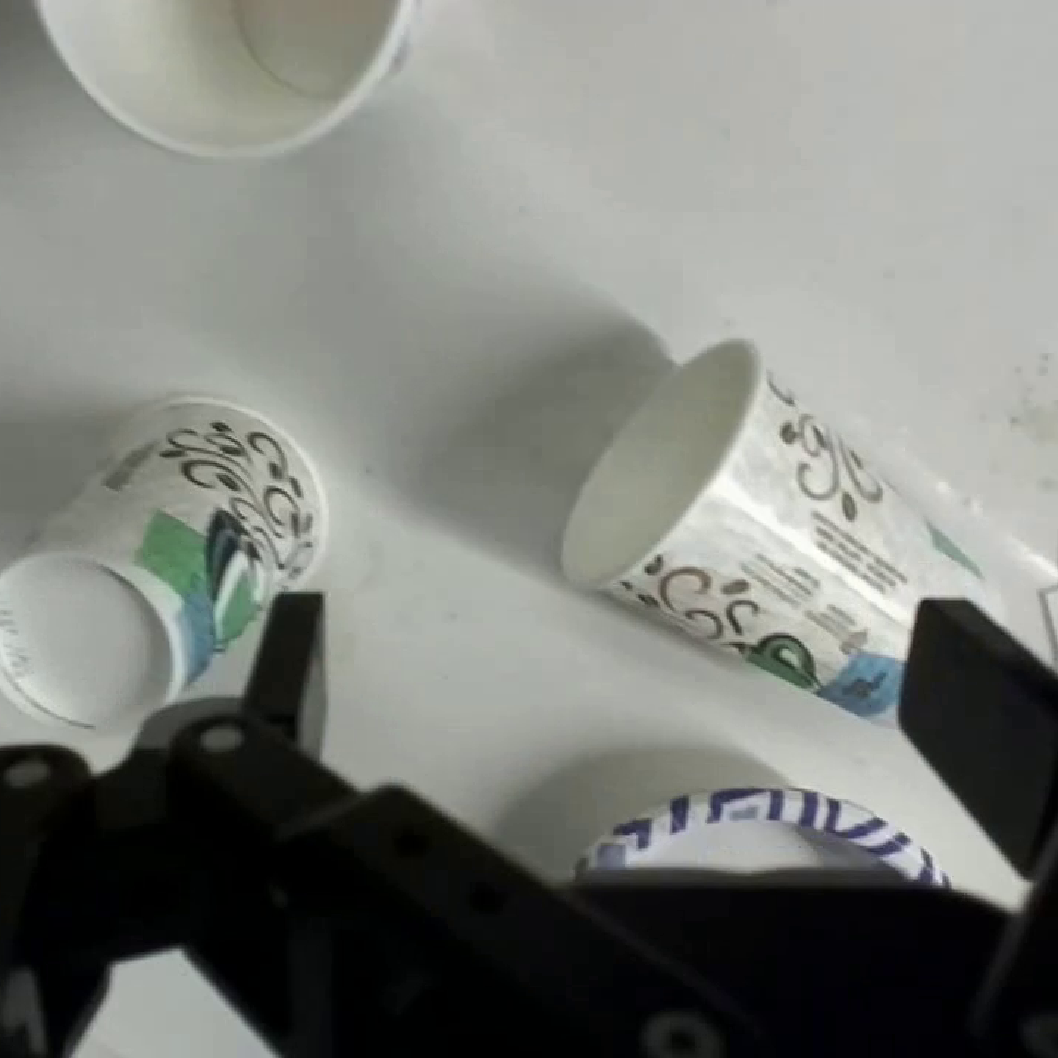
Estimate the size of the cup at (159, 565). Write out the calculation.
Real size: about 12.6 cm
Edge pixels: (37, 714), (275, 427)
Size in the image = sqrt((275 - 37)^2 + (714 - 427)^2) = 373 px
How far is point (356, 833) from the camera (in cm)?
9.1
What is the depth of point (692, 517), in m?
0.288
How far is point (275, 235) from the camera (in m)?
0.363
